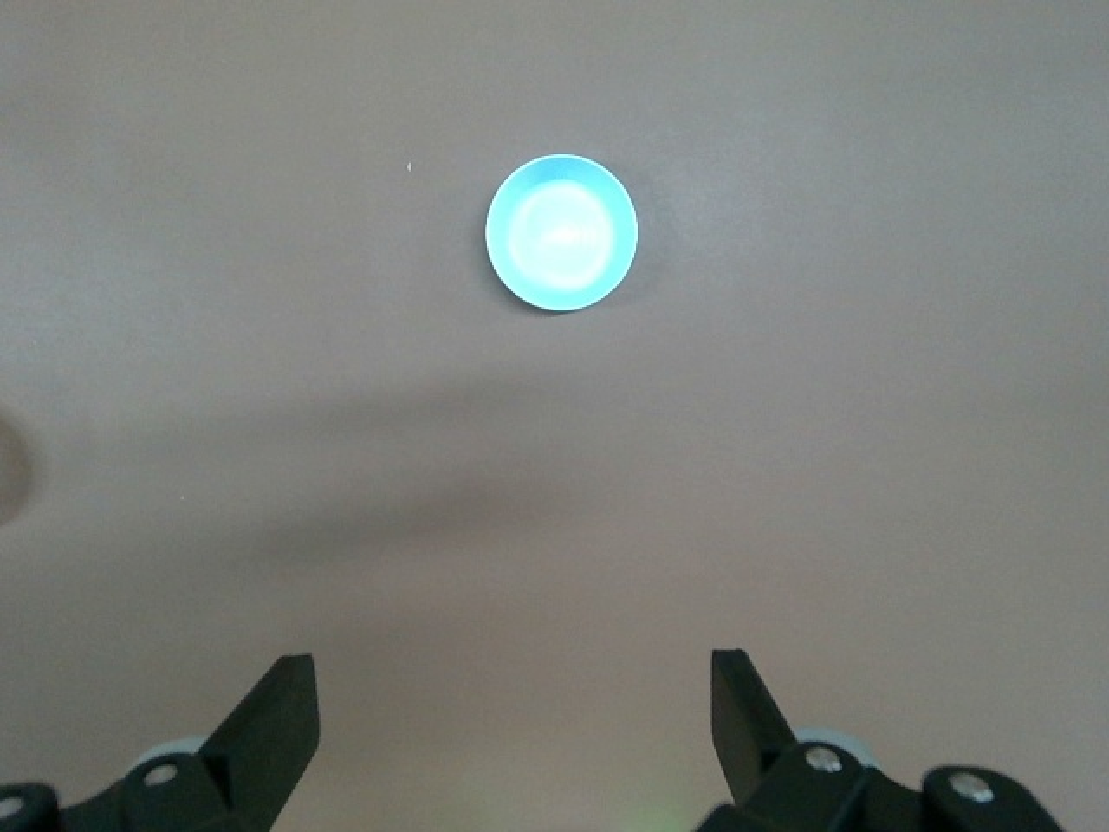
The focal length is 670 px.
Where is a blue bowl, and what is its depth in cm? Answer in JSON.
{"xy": [560, 226], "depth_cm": 55.8}
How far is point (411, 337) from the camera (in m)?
0.580
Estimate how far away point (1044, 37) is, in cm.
54.5
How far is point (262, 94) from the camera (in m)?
0.543
